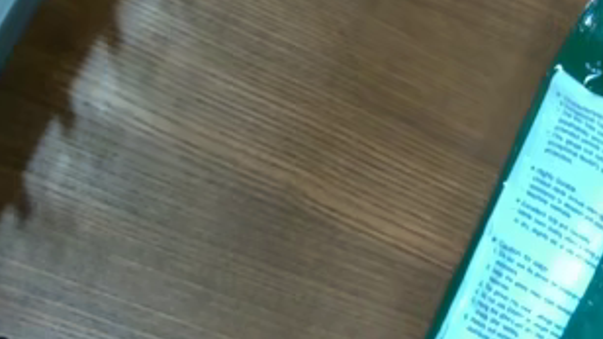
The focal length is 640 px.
- How far from the camera would you say point (138, 298) is?
A: 15.2 centimetres
B: 9.0 centimetres
C: 25.6 centimetres
- C: 25.6 centimetres
- Could you check if point (239, 2) is closer to the camera than 17 centimetres?
A: Yes
B: No
- B: No
- Can you estimate how far point (104, 157) is from point (472, 67)?
A: 15.7 centimetres
B: 27.0 centimetres
C: 46.4 centimetres
- A: 15.7 centimetres
